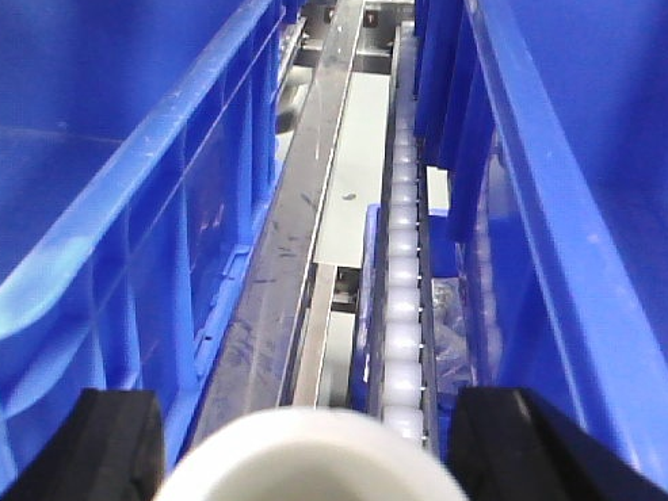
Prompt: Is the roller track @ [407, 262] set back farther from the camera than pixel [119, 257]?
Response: Yes

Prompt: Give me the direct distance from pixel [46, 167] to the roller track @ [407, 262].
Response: 287 mm

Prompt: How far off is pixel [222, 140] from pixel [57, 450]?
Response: 285 mm

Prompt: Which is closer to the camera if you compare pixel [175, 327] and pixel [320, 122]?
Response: Pixel [175, 327]

